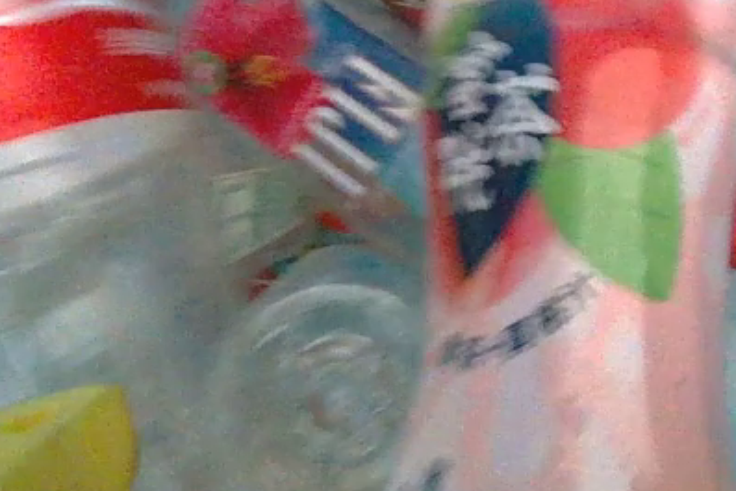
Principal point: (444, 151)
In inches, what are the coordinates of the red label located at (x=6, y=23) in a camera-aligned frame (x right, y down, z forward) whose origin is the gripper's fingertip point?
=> (-2.7, -2.1, 0.6)
